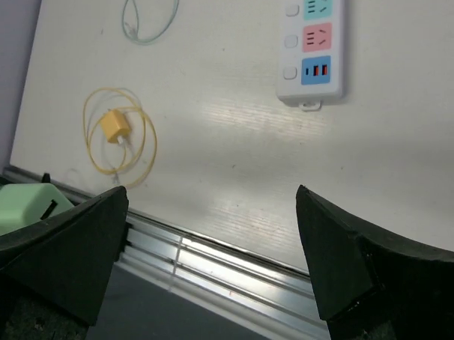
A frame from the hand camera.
To stop the power strip from being pushed sideways into the green USB charger plug, which side of the power strip should a stopper go on, left or right, as the camera sees it?
left
When handing tools across in bottom-to-top image order, which of the green USB charger plug or the power strip passes over last?
the power strip
After rotating the image 180 degrees, would the green USB charger plug be shown higher than the power strip?
yes
Which of the two gets the larger horizontal pixel coordinate, the green USB charger plug or the power strip?
the power strip
